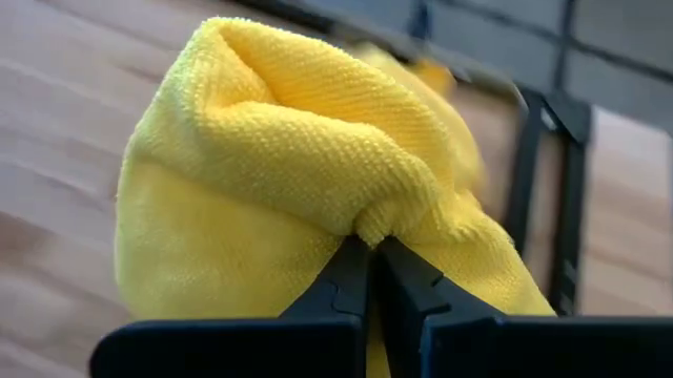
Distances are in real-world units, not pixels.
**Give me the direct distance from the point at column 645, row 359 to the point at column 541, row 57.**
They're about 1949mm apart.

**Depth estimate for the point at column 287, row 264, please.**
108mm from the camera.

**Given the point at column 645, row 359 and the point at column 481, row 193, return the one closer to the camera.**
The point at column 645, row 359.

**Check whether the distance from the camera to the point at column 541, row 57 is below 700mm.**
no

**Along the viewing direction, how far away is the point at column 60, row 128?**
The depth is 348mm.

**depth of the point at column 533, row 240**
It's about 352mm away.

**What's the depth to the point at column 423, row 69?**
Looks like 411mm.

